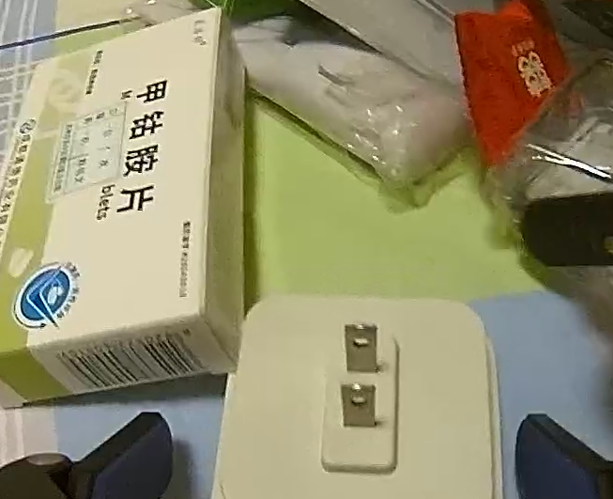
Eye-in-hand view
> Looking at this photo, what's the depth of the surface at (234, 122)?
Somewhere near 21 cm.
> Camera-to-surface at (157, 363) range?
Roughly 16 cm.
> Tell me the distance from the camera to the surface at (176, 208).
Roughly 17 cm.
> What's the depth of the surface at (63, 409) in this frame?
It's 17 cm away.
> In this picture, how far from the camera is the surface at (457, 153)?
It's 22 cm away.
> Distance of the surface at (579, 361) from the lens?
Approximately 18 cm.
